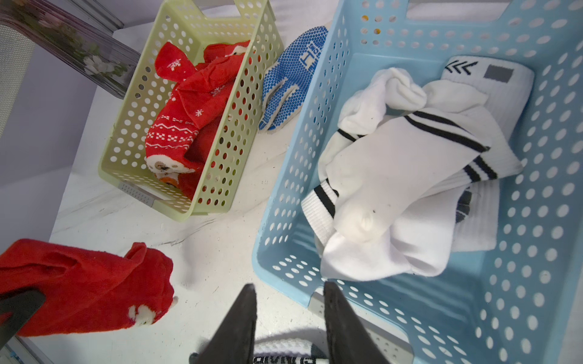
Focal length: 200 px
Prompt: In the left-right direction, how far is the blue basket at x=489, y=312 from the fingers (inches)?
Response: right 6.7 inches

Prompt: In this picture, how far from the camera is the blue basket (inches)?
Response: 6.9 inches

Prompt: Compared with the jaws, is the white sock at x=391, y=89 on the left or the right?
Response: right

Prompt: Work out how much the end effector should move sideways and vertically to point at the blue dotted glove. (Unit: inches)
Response: left 0.1 inches, up 3.1 inches

Prompt: To center the gripper's aim on the white sock at x=391, y=89, which vertical direction in the camera picture?
Response: up

